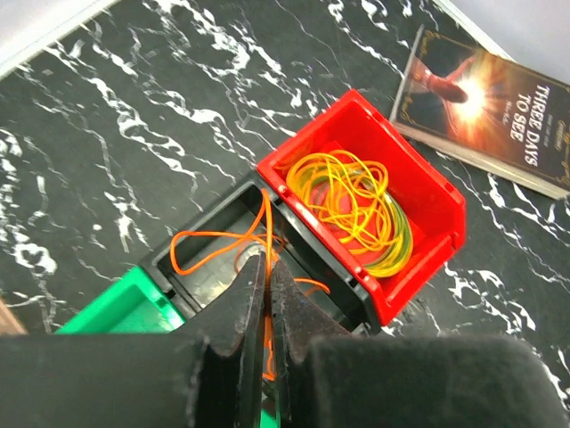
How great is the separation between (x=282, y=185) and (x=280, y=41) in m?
0.21

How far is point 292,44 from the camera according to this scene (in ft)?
1.46

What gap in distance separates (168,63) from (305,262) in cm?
26.3

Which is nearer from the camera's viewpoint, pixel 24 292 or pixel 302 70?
pixel 24 292

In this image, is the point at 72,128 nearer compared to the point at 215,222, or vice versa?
the point at 215,222

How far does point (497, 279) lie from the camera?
0.41 meters

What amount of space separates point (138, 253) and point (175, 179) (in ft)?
0.27

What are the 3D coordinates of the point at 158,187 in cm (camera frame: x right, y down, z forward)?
(-12.8, -2.7, 38.7)

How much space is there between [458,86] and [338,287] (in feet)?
0.92

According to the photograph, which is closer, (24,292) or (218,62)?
(24,292)

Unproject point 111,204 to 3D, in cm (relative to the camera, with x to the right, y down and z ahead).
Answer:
(-17.3, -0.9, 37.7)

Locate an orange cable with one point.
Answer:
[214,236]

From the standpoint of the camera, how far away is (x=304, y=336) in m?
0.07

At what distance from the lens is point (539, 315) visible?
1.331ft

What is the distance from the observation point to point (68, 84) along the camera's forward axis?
1.315 feet

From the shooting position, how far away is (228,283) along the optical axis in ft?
1.22

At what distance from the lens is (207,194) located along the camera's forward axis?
39.2 cm

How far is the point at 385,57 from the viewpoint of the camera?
0.46 m
